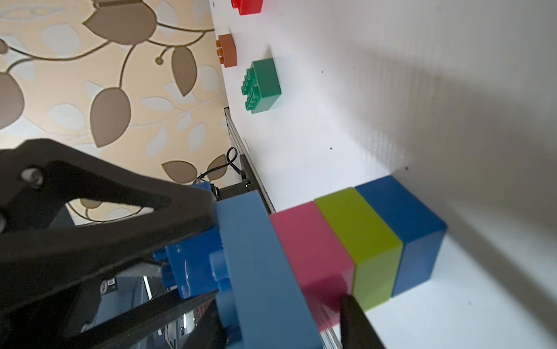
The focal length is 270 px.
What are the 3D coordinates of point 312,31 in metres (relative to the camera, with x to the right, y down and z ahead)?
(0.019, -0.074, 0.148)

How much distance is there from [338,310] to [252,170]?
0.423 metres

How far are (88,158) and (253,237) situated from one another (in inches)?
3.55

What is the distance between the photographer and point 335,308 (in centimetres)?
9.5

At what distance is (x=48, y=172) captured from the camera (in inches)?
4.63

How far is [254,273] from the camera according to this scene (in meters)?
0.087

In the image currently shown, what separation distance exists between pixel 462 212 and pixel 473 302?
2.9cm

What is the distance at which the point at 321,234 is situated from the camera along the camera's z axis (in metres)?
0.098

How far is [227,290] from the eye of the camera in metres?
0.085

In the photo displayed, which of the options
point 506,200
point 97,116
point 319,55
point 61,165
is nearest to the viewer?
point 506,200

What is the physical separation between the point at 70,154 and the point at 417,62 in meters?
0.147

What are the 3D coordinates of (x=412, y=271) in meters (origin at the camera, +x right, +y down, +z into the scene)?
(0.049, 0.033, 0.101)

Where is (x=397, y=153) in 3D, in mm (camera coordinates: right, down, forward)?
(46, -8, 105)

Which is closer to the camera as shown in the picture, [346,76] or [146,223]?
[146,223]

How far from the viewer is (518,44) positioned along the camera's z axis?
57 millimetres

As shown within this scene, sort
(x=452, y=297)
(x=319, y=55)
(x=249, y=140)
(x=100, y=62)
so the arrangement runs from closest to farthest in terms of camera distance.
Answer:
(x=452, y=297) < (x=319, y=55) < (x=249, y=140) < (x=100, y=62)

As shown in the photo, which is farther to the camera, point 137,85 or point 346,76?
point 137,85

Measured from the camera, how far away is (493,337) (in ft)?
0.281

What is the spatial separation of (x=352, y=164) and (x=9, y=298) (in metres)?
0.141

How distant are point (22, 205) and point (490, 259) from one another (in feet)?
0.538

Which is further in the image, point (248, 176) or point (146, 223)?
point (248, 176)

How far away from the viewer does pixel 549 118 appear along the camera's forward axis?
0.056m

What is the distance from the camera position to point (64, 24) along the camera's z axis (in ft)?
1.934
